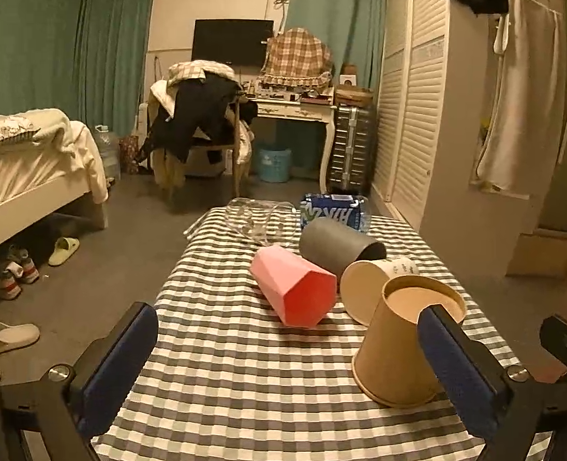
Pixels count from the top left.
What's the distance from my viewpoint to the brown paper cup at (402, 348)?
21.2 cm
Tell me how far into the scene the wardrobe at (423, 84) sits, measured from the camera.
153.7 cm
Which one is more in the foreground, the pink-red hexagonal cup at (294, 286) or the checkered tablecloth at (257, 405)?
the checkered tablecloth
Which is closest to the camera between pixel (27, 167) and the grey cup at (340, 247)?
the grey cup at (340, 247)
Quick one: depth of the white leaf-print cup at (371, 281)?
31.4 cm
